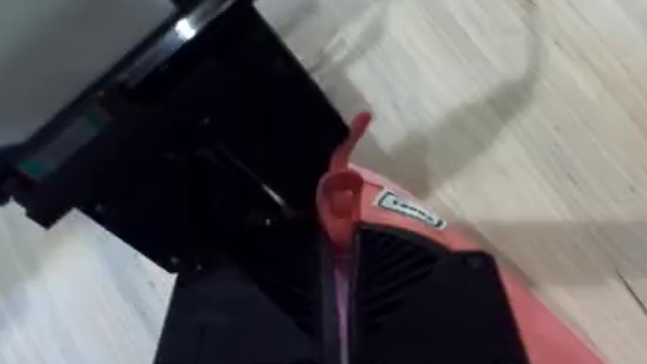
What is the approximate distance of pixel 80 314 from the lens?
1.127ft

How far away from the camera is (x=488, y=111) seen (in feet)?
1.023

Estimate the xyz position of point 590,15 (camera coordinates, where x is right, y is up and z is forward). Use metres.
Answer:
(0.153, 0.096, 0.307)

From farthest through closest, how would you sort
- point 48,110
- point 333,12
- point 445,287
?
point 333,12 → point 445,287 → point 48,110

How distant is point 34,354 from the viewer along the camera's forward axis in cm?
34.6

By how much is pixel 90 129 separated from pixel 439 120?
0.213 metres

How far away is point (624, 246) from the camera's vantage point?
0.956ft

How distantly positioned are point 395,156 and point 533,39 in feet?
0.344

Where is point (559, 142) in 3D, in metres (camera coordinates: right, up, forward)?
(0.133, 0.022, 0.303)

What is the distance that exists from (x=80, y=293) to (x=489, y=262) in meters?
0.278

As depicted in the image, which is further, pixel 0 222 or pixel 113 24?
pixel 0 222

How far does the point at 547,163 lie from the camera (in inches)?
11.93

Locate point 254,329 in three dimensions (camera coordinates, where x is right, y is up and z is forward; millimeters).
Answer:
(-18, -39, 143)

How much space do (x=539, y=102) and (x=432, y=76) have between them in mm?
63

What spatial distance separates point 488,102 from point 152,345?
249mm

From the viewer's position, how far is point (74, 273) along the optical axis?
347 mm

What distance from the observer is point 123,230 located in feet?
0.613

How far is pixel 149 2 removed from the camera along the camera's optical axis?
12.3 cm

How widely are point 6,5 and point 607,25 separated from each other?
311 mm

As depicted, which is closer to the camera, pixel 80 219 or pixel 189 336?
pixel 189 336

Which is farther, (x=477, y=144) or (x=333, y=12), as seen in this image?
(x=333, y=12)

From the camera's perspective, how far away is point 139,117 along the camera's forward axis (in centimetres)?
15.7

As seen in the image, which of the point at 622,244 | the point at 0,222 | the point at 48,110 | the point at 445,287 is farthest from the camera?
the point at 0,222
